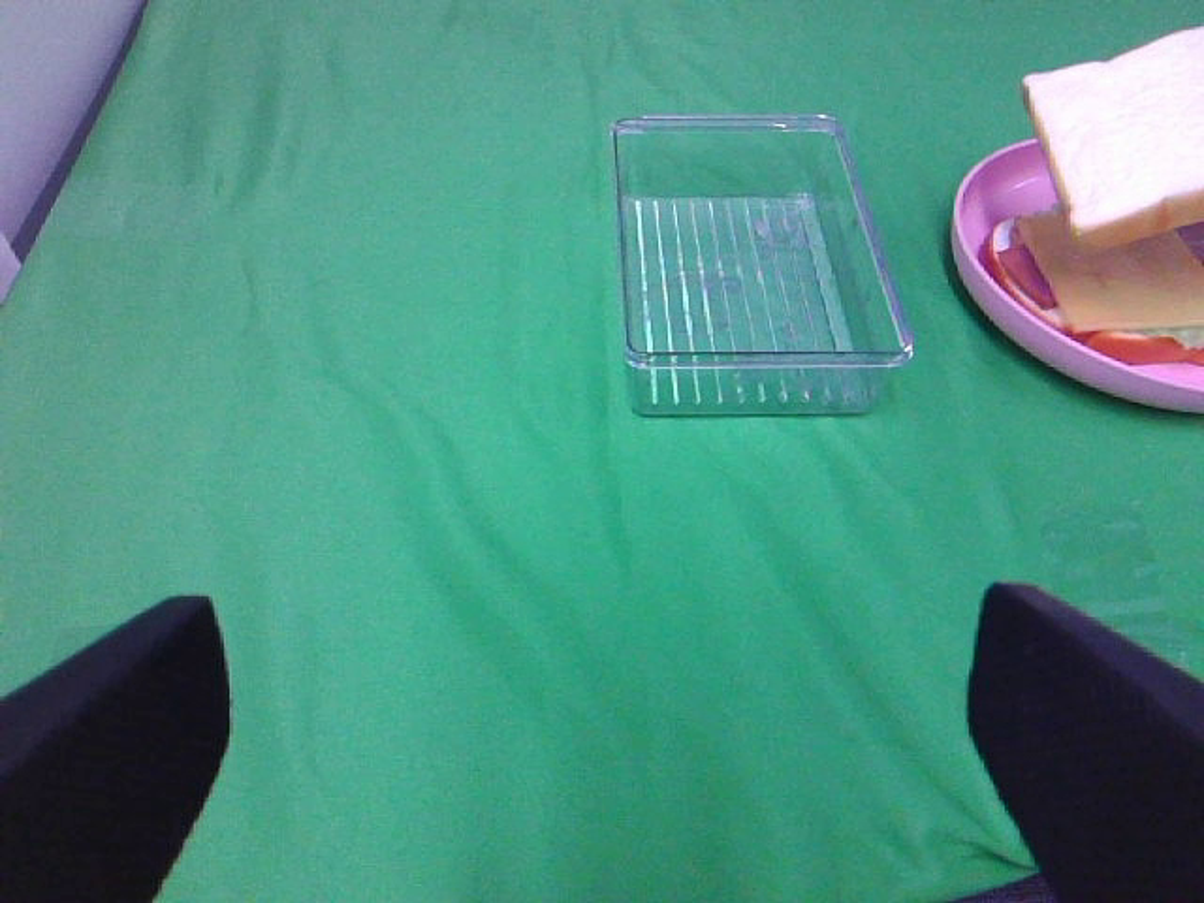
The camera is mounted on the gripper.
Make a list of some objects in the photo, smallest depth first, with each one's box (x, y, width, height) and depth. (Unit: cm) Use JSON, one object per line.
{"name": "bread slice", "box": [1023, 26, 181, 220], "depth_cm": 44.4}
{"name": "pink plate", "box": [952, 139, 252, 275], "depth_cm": 56.3}

